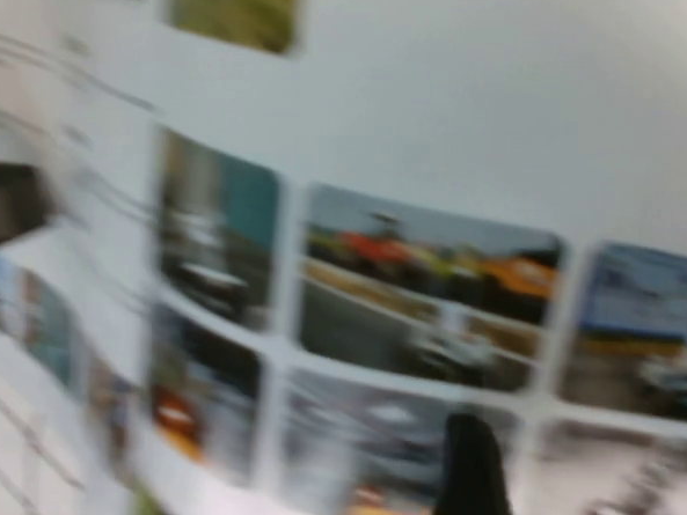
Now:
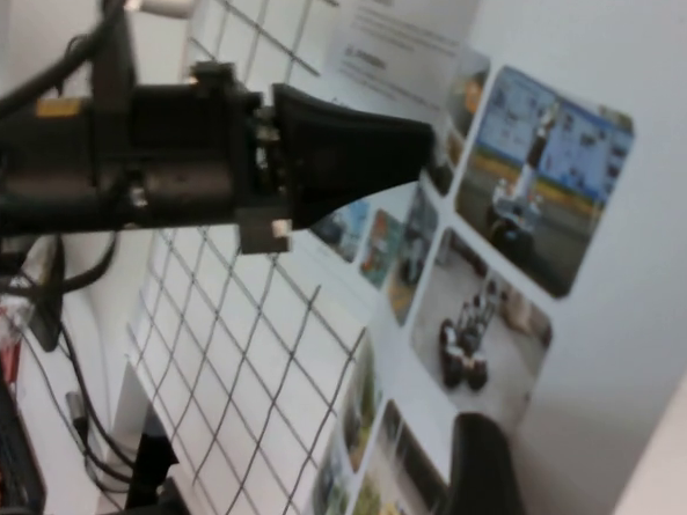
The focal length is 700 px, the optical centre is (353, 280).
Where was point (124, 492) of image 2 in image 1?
out of view
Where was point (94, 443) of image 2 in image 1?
out of view
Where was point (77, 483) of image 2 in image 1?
out of view
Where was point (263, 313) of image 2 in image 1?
out of view
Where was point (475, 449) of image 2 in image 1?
on the gripper
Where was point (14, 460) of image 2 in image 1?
out of view
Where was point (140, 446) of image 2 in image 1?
out of view
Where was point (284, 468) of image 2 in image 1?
out of view
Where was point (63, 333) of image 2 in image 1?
out of view
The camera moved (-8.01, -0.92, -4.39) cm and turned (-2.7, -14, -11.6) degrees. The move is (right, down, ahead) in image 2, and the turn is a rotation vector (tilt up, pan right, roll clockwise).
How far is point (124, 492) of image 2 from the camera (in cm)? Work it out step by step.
Match in image 1: out of view, so can't triangulate
Estimated depth ≈ 79.6 cm
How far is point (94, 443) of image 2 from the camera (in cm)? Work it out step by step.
Match in image 1: out of view, so can't triangulate
Estimated depth ≈ 79.4 cm
